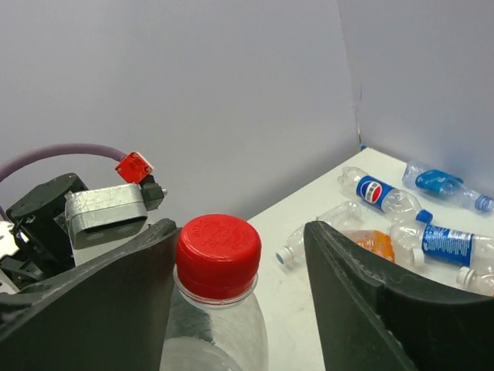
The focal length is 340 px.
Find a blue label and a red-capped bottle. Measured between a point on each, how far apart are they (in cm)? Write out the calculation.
Blue label: at (445, 243), depth ≈ 57.3 cm
Red-capped bottle: at (216, 264), depth ≈ 11.4 cm
Difference across the image ≈ 35.7 cm
Depth difference = 57.3 − 11.4 = 45.9 cm
Distance = √(difference across the image² + depth difference²) = √(35.7² + 45.9²) = 58.1 cm
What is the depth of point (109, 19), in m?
0.594
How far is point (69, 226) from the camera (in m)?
0.187
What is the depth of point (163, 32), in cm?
64.4
